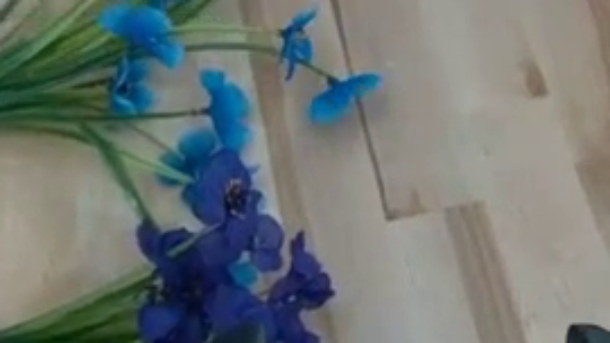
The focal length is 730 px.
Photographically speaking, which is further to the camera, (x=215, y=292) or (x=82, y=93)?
(x=82, y=93)

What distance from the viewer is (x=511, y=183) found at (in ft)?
1.039

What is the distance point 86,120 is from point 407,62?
14.8 cm

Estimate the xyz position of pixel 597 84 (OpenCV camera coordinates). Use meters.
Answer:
(0.135, -0.040, 0.334)

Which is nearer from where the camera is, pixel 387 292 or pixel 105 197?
pixel 387 292

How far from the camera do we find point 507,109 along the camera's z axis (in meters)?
0.332

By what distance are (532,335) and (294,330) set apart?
102mm

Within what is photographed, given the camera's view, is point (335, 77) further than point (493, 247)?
Yes

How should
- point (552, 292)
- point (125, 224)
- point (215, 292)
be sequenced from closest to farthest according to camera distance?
point (215, 292), point (552, 292), point (125, 224)

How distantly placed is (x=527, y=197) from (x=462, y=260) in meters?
0.042

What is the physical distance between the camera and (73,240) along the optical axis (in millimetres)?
321

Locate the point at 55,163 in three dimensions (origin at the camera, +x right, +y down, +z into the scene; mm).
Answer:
(-110, -3, 336)

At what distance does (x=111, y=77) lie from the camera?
0.339 m

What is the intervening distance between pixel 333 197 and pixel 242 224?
0.074 metres

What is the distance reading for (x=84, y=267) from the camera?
315 mm

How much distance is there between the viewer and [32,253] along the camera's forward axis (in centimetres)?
31.9

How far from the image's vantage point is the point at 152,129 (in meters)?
0.337

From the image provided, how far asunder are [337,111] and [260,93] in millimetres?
37

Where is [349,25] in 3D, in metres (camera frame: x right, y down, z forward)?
(0.022, -0.069, 0.357)

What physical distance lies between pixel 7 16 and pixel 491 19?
0.233 m

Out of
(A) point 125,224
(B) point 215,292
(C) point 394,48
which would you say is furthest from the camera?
(C) point 394,48

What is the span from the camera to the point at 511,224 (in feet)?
1.013

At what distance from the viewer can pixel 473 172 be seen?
0.320 meters
